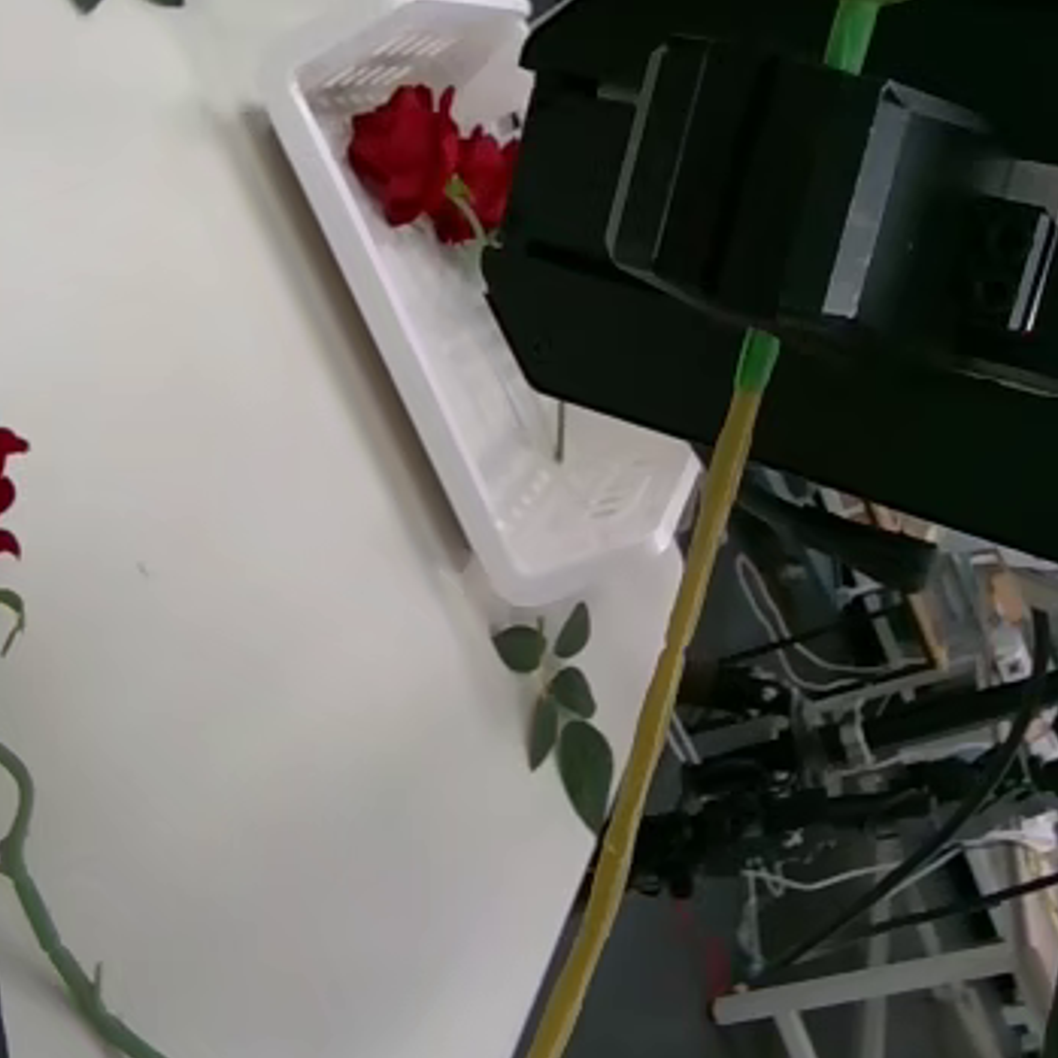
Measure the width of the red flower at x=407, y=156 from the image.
2.7 inches
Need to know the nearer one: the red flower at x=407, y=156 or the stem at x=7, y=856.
the stem
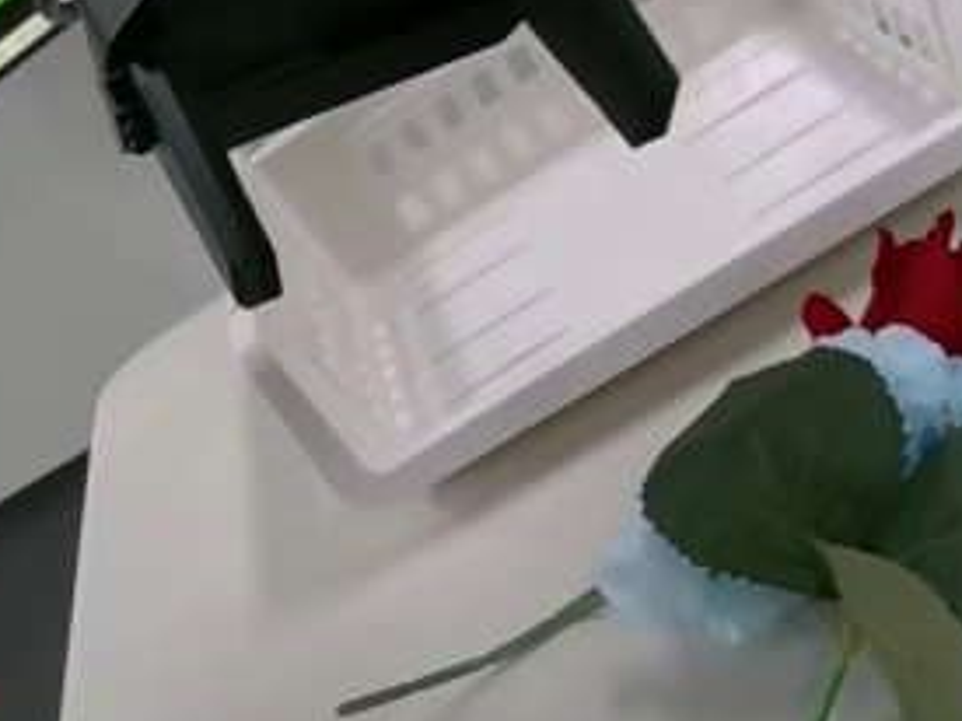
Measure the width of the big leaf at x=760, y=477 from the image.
2.7 inches
